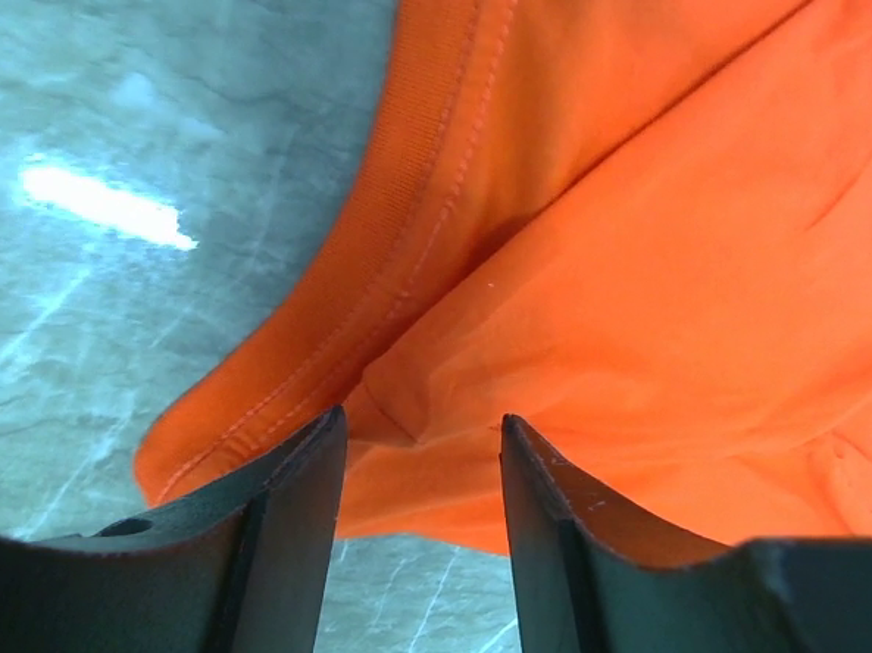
Prompt: How far does the TCP still need to travel forward to reach the level of the orange t-shirt at pixel (625, 228)? Report lengths in m. Answer in JSON.
Response: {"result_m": 0.058}

Prompt: how far left or right do the fingers have to go to be in line with the orange t-shirt at pixel (625, 228)
Report lengths in m. Answer in JSON. Positive means right.
Response: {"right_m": 0.059}

